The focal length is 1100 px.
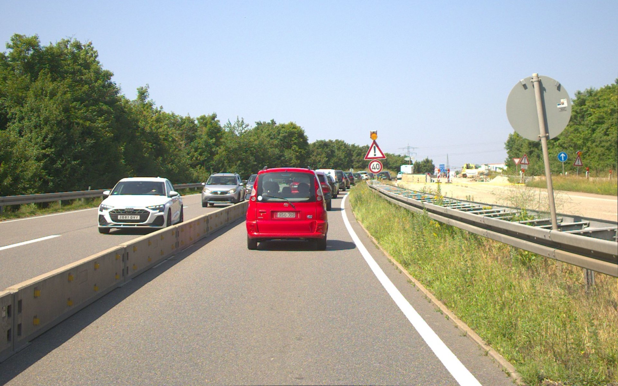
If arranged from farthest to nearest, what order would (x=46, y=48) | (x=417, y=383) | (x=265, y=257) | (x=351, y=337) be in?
(x=46, y=48) > (x=265, y=257) > (x=351, y=337) > (x=417, y=383)

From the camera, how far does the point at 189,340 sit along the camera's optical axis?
401 inches

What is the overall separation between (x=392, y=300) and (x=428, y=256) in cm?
378

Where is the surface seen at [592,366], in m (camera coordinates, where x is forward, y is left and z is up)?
(8.20, -2.13, -1.31)

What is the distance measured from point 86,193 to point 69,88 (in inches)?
431

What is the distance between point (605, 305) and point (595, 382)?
215 cm

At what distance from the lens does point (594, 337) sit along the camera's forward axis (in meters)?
8.60

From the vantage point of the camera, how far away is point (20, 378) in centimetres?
830

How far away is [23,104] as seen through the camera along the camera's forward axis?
2147 inches

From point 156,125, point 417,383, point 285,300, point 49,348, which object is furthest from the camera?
point 156,125

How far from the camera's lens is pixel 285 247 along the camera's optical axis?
2290cm

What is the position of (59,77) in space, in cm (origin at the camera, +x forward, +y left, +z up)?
(5767, 1292, 582)

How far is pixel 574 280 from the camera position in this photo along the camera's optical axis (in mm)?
11630

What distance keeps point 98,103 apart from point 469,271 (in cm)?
4911

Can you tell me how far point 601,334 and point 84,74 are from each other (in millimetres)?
55173

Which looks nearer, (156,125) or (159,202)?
(159,202)

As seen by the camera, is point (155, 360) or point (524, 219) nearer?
point (155, 360)

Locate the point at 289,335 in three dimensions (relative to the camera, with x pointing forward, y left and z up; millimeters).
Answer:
(10550, 164, -1386)

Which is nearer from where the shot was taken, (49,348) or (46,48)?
(49,348)

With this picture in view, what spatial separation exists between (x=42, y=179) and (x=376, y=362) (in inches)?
1682

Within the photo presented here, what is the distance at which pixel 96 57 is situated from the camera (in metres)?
62.5

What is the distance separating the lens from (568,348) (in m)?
8.59

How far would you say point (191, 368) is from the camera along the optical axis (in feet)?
28.5
